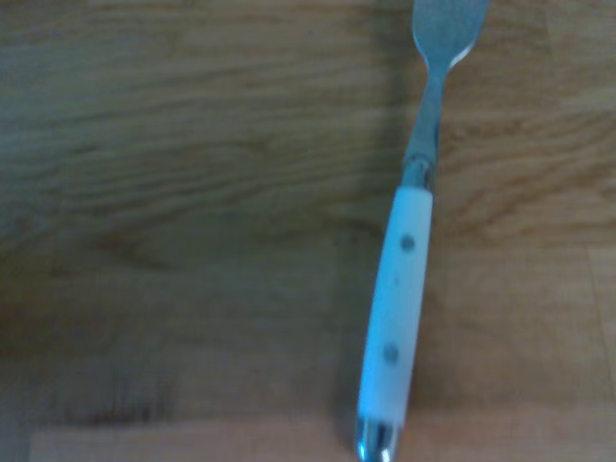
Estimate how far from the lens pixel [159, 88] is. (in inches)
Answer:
9.8
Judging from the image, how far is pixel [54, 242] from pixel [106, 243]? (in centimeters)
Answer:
2.1
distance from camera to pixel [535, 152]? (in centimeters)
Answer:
22.7
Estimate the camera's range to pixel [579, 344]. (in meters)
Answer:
0.200
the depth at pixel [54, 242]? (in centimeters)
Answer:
22.7
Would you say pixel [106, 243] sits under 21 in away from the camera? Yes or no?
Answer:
Yes.
